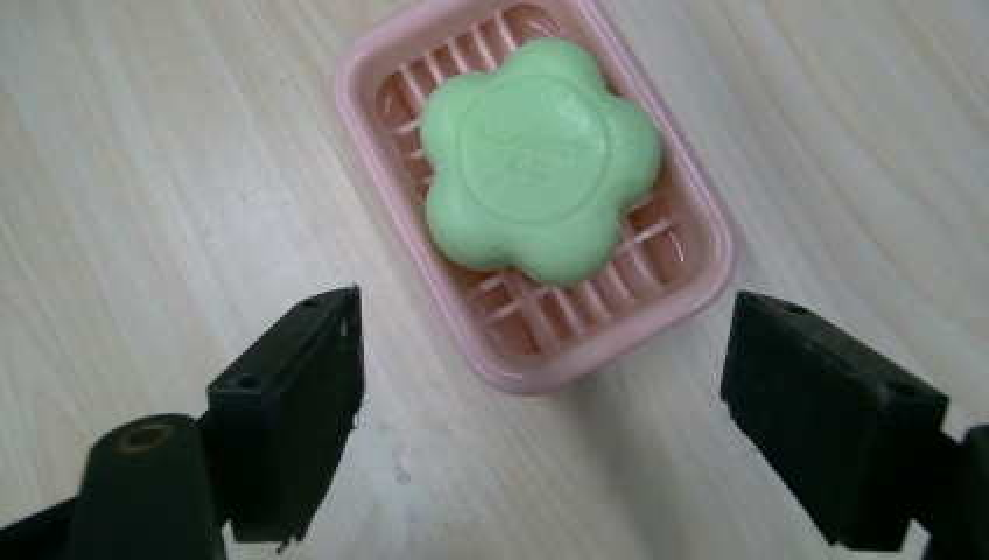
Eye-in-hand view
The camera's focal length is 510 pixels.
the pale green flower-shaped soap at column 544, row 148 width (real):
5.8 centimeters
